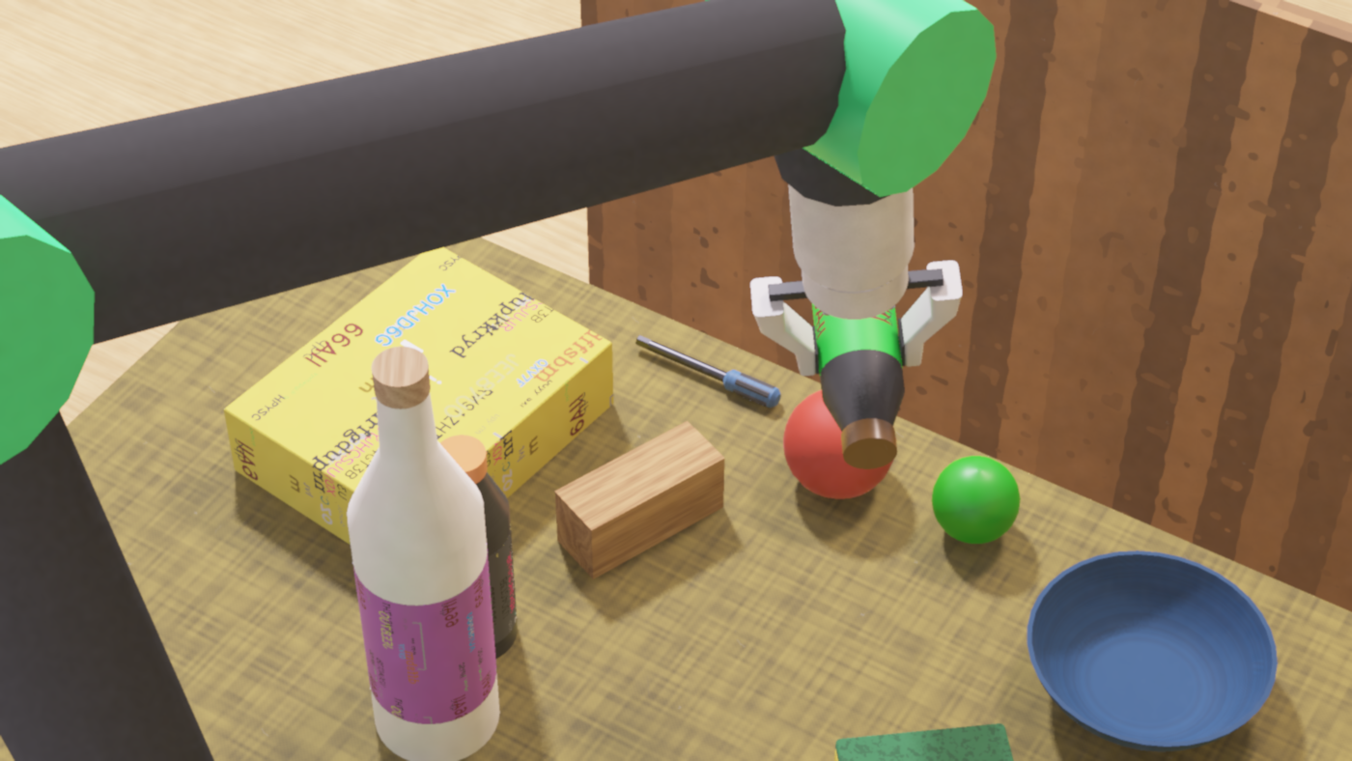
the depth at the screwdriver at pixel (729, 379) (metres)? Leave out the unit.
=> 1.73
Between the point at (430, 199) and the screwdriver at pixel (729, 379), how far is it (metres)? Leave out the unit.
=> 0.74
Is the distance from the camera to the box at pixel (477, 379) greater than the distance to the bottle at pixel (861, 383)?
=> yes
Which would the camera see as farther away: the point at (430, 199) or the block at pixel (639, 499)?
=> block at pixel (639, 499)
